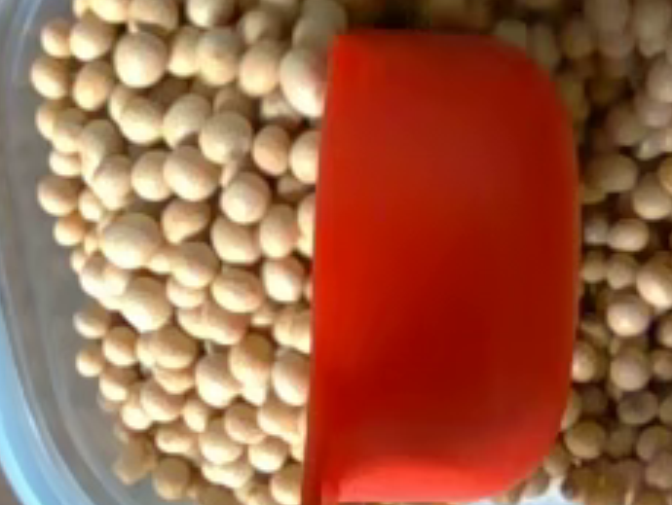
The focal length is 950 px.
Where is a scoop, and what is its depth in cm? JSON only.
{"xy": [445, 249], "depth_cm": 10.2}
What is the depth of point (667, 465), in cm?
13.7
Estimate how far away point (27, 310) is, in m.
0.147
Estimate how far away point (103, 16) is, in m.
0.134
